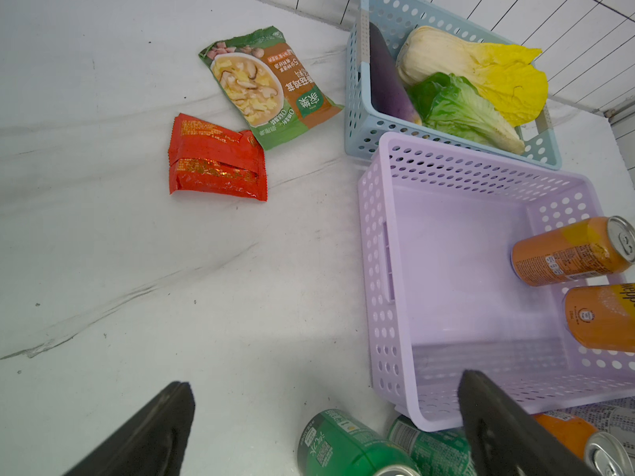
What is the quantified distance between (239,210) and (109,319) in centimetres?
14.7

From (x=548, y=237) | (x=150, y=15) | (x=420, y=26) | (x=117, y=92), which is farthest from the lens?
(x=420, y=26)

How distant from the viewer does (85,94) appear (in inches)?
10.36

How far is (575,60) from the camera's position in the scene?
542mm

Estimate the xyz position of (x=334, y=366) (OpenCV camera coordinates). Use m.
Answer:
(0.017, 0.125, 0.277)

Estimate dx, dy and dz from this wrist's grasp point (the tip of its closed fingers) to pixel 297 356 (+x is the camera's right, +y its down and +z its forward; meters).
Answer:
(-0.017, 0.061, 0.171)

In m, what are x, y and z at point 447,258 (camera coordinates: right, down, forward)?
(0.174, 0.026, 0.365)

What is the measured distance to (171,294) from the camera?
242mm

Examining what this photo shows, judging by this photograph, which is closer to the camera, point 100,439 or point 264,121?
point 100,439

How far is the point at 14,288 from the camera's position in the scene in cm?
20.3

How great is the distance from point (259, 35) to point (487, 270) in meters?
0.432

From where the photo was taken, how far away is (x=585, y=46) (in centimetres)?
51.6

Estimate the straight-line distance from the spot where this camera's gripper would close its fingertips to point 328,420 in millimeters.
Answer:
170

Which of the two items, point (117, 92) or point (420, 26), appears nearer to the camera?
point (117, 92)

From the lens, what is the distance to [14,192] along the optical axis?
0.220 m

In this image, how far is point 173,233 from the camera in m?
0.256

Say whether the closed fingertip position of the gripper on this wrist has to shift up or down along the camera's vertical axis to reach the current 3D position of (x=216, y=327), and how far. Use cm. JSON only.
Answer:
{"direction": "down", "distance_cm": 2.8}

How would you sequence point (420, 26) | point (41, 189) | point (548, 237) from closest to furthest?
point (41, 189) < point (548, 237) < point (420, 26)

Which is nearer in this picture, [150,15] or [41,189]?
[41,189]

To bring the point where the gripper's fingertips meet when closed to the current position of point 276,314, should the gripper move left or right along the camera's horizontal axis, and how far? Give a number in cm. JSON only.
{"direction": "left", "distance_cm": 3.8}

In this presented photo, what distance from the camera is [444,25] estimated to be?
38.9 centimetres

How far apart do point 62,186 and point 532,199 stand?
0.592 meters

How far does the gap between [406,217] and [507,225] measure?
0.183 m

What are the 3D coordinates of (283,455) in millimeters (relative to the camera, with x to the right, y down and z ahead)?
(-31, 184, 240)

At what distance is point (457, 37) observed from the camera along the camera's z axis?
0.379m

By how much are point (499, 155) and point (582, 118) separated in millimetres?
486

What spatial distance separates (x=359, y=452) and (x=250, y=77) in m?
0.369
